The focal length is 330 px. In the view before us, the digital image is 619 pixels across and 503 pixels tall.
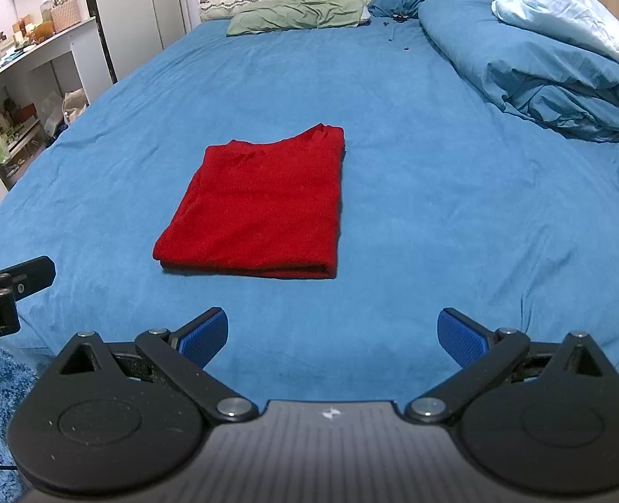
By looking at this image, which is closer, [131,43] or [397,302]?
[397,302]

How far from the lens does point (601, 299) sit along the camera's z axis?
30.1 centimetres

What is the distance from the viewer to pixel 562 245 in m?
0.367

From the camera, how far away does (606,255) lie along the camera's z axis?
1.122ft

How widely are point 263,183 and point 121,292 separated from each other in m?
0.249

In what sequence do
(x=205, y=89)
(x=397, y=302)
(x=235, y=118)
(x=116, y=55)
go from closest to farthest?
1. (x=397, y=302)
2. (x=235, y=118)
3. (x=205, y=89)
4. (x=116, y=55)

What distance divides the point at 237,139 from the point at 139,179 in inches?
7.98

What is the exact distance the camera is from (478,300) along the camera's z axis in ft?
1.087

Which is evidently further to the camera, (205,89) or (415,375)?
(205,89)

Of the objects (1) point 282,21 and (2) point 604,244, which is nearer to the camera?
(2) point 604,244

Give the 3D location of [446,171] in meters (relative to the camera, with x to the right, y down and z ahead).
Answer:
(0.226, -0.132, 0.499)

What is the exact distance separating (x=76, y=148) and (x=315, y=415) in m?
0.870

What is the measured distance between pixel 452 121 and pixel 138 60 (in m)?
1.499

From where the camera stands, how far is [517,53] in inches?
21.22

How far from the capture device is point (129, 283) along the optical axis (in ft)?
1.223

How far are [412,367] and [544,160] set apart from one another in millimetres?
513

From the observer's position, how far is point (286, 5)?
52.57 inches

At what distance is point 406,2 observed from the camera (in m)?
1.192

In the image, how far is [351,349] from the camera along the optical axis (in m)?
0.306

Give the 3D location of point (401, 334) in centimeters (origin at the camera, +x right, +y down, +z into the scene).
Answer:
(9.2, 8.3, 31.3)

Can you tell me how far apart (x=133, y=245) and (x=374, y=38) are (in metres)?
1.241

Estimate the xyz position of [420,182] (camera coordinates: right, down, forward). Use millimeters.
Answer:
(171, -106, 480)

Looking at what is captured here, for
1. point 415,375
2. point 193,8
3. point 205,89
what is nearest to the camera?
point 415,375
